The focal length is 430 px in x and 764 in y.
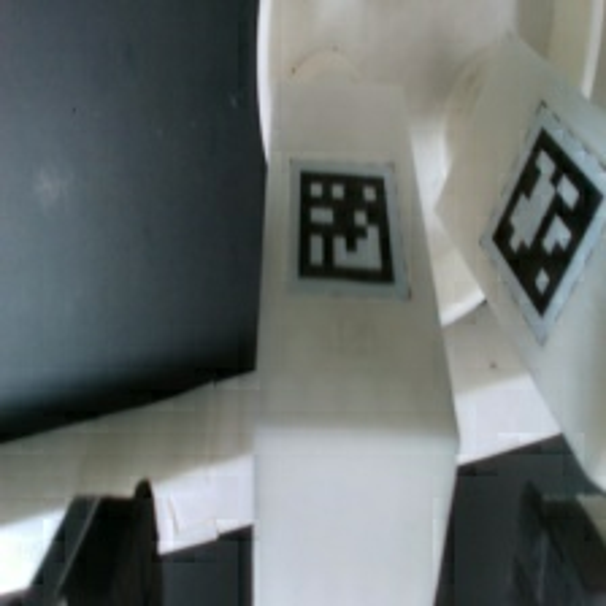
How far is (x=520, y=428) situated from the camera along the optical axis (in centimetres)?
17.5

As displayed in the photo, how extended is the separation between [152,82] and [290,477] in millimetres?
109

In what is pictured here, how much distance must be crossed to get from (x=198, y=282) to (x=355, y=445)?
4.49 inches

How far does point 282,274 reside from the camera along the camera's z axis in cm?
9.5

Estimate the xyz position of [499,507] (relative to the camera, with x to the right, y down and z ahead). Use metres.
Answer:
(0.103, 0.063, 0.231)

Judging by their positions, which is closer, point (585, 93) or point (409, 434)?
point (409, 434)

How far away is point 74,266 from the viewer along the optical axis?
6.76 inches

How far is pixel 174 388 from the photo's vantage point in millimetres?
193

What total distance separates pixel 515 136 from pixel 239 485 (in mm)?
121

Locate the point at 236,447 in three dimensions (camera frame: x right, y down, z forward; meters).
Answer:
(-0.028, 0.034, 0.170)

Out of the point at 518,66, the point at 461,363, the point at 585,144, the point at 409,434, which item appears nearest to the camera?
the point at 409,434

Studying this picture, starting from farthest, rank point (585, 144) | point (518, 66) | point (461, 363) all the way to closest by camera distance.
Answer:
point (461, 363) > point (518, 66) > point (585, 144)

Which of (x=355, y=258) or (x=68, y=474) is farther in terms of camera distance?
(x=68, y=474)

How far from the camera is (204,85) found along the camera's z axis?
0.15 metres

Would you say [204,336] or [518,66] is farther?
[204,336]

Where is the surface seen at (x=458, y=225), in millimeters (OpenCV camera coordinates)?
(51, -14, 145)

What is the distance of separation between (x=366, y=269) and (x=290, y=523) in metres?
0.04

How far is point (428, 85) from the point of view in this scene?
0.15 meters

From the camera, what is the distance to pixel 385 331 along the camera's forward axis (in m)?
0.09

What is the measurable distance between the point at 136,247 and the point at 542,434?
17.1 centimetres

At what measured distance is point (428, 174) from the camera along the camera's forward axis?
16.5 centimetres

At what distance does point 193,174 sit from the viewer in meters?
0.16
